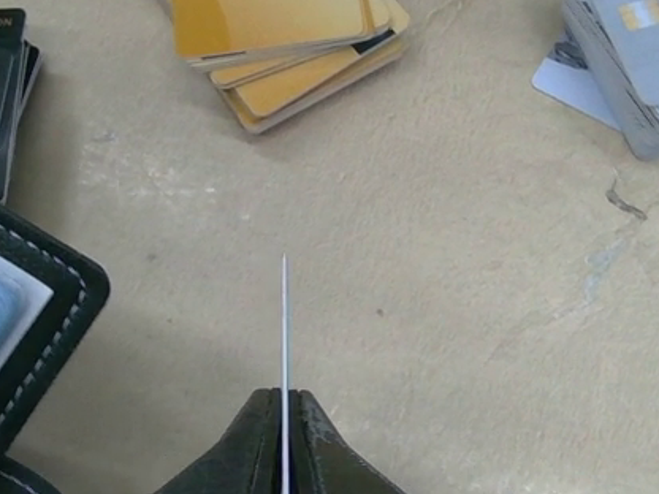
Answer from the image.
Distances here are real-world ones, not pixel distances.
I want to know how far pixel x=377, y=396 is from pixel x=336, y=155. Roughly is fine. ~7 centimeters.
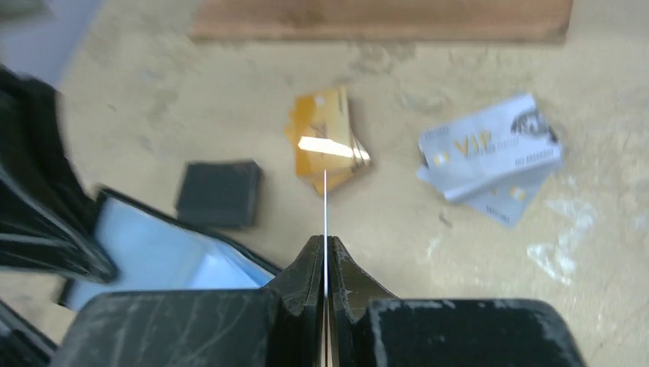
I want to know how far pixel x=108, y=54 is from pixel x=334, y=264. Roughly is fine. ~62 centimeters.
